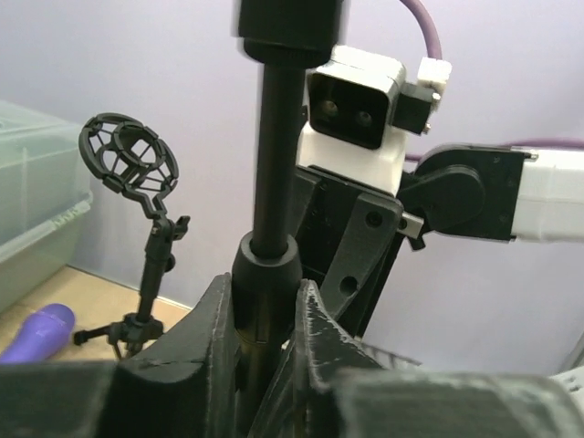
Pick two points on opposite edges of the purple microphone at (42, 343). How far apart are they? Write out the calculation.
True span: about 4.2 cm
Endpoints: (21, 328), (55, 353)
Span in the image = sqrt((55 - 21)^2 + (353 - 328)^2) = 42 px
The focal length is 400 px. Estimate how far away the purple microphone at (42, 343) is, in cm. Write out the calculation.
Distance from the camera = focal length * true span / span in the image = 400 * 4.2 / 42 = 40.0 cm
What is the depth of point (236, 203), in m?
0.597
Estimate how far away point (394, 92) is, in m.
0.179
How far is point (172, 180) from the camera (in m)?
0.395
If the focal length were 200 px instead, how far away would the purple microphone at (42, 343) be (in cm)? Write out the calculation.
Distance from the camera = focal length * true span / span in the image = 200 * 4.2 / 42 = 20.0 cm
